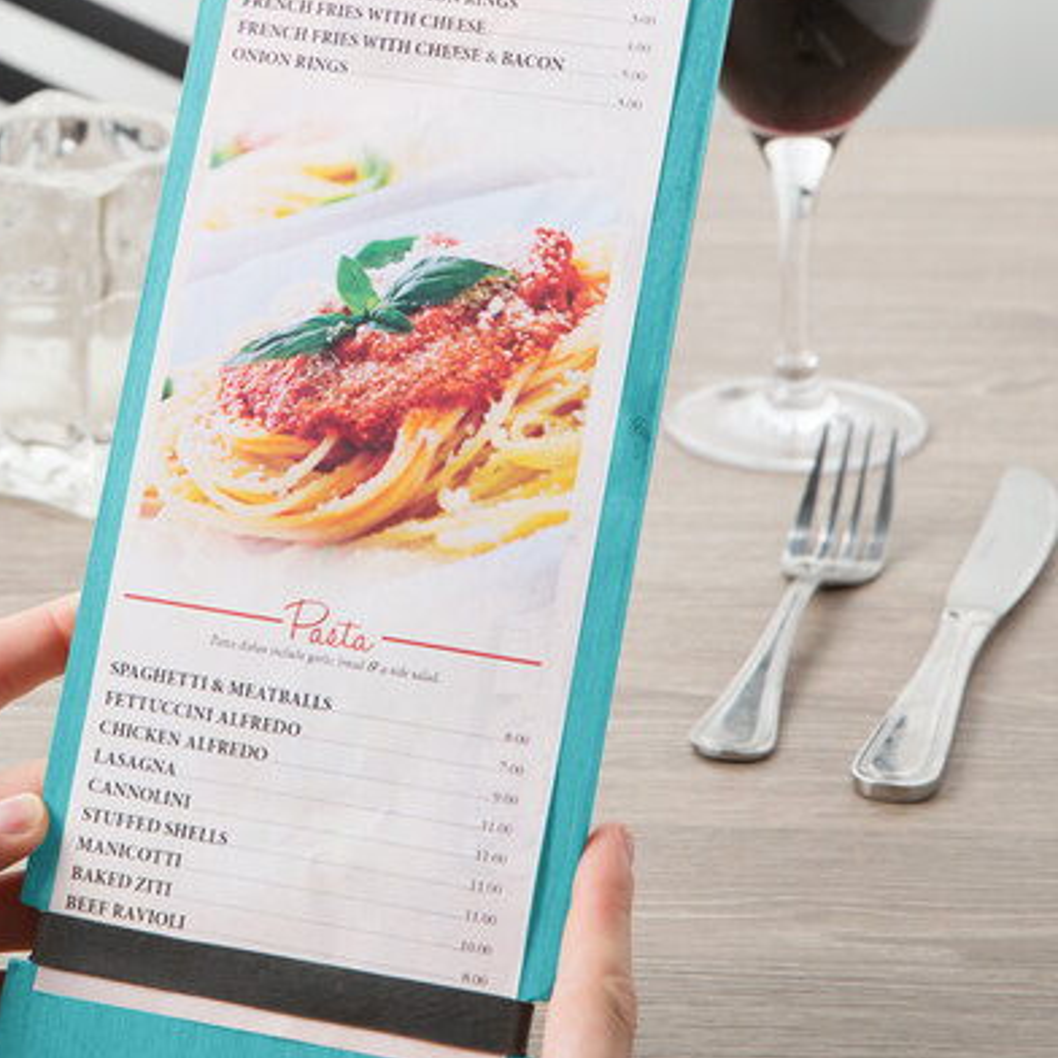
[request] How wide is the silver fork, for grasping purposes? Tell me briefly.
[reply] Roughly 0.8 inches.
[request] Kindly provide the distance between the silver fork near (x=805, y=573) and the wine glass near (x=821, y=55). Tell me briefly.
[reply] Close to 5.5 inches.
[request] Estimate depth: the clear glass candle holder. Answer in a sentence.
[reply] I'd estimate 34.7 inches.
